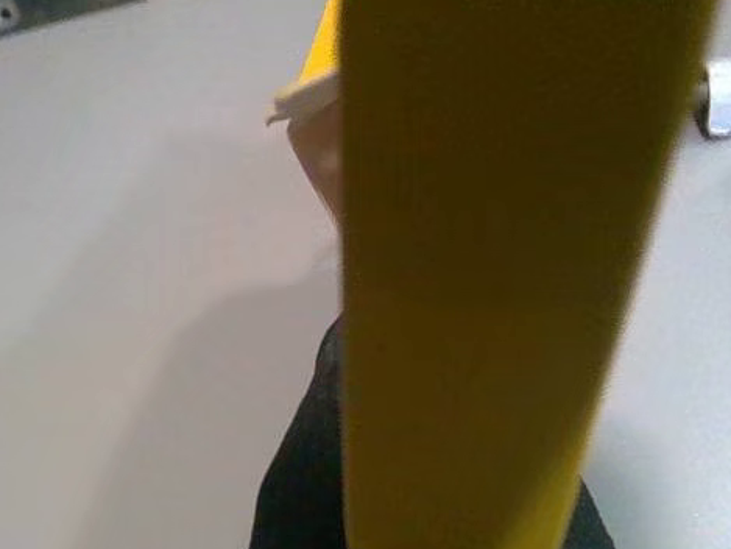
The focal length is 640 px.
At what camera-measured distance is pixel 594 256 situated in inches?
1.99

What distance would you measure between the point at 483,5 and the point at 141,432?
6.81 inches

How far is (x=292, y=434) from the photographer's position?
0.256 ft

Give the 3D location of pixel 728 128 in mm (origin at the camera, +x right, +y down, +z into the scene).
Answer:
(140, -56, 250)

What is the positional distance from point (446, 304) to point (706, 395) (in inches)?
5.57

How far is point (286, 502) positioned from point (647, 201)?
0.046 m

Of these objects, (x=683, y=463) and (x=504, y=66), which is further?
(x=683, y=463)

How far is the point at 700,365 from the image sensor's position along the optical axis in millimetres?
171

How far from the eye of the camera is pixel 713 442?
0.505 ft

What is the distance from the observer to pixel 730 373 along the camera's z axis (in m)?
0.168

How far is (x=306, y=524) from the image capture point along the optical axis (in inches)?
2.53

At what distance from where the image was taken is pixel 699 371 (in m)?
0.169

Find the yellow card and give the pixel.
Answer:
(508, 270)

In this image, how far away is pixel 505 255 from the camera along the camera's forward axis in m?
0.051

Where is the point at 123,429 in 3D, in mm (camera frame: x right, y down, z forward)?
(-74, 48, 190)

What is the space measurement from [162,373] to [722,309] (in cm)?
17.1

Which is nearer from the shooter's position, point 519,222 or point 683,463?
point 519,222
